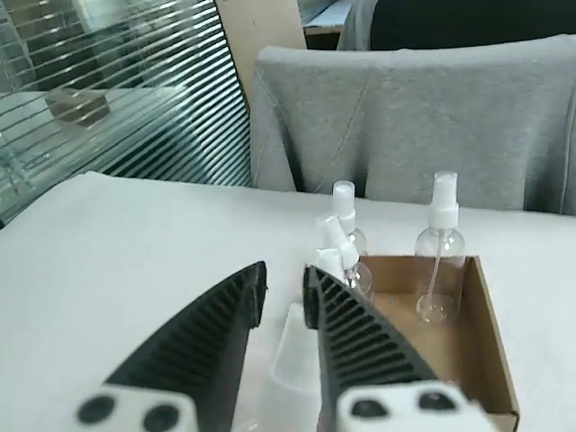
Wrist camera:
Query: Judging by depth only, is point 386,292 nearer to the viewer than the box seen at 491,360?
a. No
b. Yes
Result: a. No
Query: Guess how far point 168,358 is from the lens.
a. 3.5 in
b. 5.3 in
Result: a. 3.5 in
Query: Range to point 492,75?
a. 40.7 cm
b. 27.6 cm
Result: a. 40.7 cm
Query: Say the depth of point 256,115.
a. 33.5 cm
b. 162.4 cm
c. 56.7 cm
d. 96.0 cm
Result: c. 56.7 cm
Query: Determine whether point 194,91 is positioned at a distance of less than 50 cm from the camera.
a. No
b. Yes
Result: a. No
